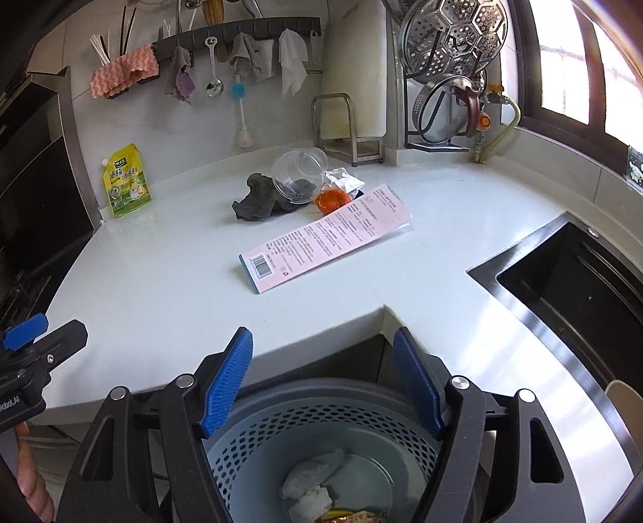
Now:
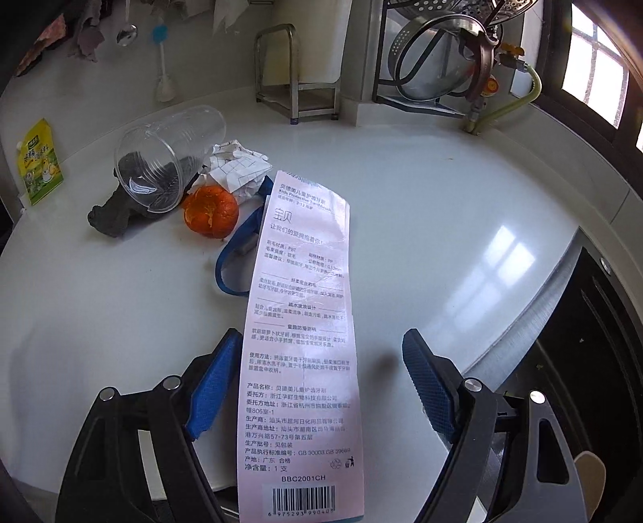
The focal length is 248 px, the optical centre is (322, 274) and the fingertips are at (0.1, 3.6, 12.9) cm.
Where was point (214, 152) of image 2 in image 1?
[331, 173]
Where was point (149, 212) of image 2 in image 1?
[290, 204]
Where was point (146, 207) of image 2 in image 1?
[290, 199]
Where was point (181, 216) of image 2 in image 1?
[313, 208]
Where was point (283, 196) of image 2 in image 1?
[377, 197]
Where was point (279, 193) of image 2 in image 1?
[375, 195]
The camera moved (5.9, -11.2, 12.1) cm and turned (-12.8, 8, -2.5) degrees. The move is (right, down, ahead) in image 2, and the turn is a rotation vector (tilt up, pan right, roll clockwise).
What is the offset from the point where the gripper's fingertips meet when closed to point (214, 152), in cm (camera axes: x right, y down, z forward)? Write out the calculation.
Match in image 1: (331, 173)
Lens distortion: too large to triangulate
Depth by eye ≈ 15.8 cm
Right of the camera ≈ -8.2 cm
Down from the camera ≈ -9.2 cm
From the fingertips = (right, down, depth) − fingertips = (-8.2, -9.2, 15.8) − (0.1, 3.6, 12.9) = (-8.3, -12.8, 2.9) cm
If I closed now, would that point be between the fingertips? no
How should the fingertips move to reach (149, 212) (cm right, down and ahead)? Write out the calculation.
Match in image 1: (290, 204)
Lens distortion: too large to triangulate
Depth by eye ≈ 16.6 cm
Right of the camera ≈ -14.6 cm
Down from the camera ≈ -5.2 cm
From the fingertips = (right, down, depth) − fingertips = (-14.6, -5.2, 16.6) − (0.1, 3.6, 12.9) = (-14.7, -8.8, 3.7) cm
If I closed now, would that point be between the fingertips? no
